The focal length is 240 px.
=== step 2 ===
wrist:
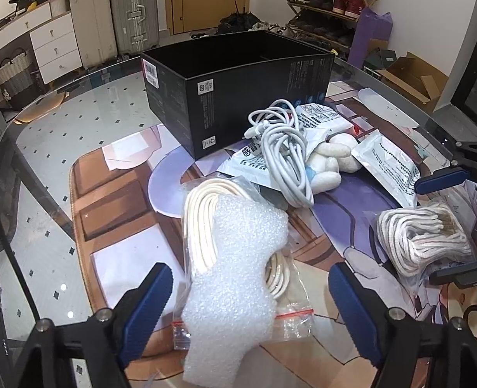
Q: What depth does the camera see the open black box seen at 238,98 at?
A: 18.5cm
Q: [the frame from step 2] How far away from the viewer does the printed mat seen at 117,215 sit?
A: 16.7cm
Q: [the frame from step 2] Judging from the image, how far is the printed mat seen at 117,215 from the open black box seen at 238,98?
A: 13.3cm
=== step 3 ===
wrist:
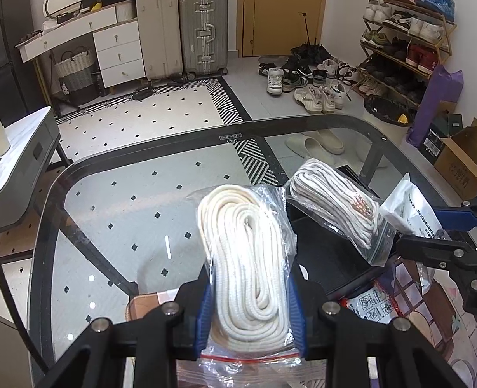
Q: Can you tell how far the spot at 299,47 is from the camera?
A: 199.7cm
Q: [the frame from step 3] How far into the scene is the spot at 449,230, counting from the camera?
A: 13.2cm
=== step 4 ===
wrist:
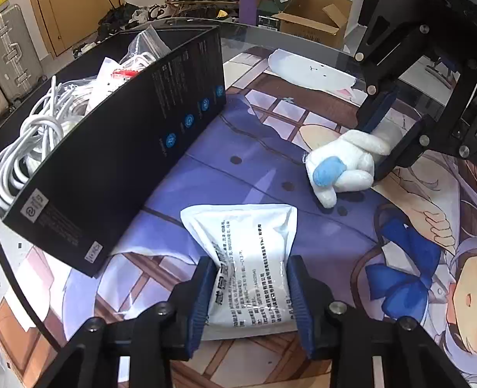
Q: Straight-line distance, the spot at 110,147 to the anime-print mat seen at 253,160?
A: 10.1cm
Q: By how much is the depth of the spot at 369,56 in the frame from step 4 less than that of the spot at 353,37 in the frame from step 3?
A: 151.7cm
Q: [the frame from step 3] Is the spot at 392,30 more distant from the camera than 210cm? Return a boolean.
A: False
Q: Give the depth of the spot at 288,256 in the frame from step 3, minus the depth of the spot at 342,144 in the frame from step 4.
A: -3.4cm
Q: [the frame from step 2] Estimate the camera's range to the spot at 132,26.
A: 132.3cm
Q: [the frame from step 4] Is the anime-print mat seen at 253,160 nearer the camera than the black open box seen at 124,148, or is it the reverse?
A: The black open box
